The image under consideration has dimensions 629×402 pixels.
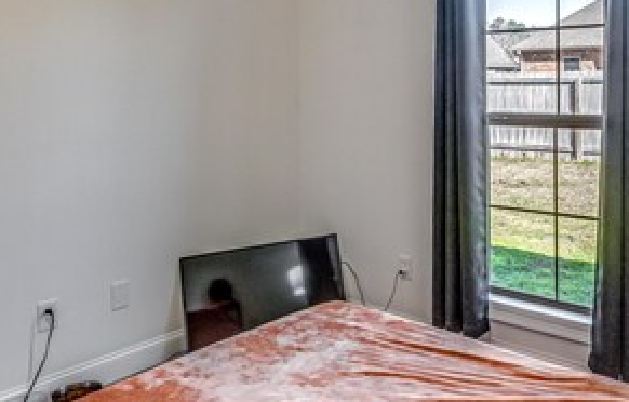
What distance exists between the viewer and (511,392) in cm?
170

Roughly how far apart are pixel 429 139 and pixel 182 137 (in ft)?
4.34

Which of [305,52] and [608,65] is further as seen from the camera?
[305,52]

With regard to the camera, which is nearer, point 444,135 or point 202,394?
point 202,394

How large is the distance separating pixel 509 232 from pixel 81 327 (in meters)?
2.12

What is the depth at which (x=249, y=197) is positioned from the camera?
11.8 ft

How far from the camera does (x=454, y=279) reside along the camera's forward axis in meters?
2.93

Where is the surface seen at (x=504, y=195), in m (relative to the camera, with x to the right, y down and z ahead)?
(1.00, -0.03, 2.98)

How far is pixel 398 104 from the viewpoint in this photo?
324cm

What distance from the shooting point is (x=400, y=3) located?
313cm

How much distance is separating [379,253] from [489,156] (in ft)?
2.96

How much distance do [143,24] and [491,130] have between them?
186cm

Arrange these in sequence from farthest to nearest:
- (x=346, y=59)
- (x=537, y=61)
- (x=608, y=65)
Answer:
(x=346, y=59), (x=537, y=61), (x=608, y=65)

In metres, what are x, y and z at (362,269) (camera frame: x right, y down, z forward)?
(0.31, 0.39, 3.59)

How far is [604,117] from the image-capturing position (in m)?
2.31

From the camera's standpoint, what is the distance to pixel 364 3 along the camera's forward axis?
10.8 ft

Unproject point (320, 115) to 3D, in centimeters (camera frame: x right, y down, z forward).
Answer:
(6, -54, 367)

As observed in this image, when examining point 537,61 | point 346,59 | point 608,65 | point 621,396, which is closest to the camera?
point 621,396

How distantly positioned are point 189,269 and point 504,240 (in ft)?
5.34

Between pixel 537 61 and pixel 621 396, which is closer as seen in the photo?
pixel 621 396

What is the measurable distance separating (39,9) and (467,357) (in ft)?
7.57

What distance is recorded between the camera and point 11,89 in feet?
8.88

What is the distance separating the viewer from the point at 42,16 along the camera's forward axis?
2.73m
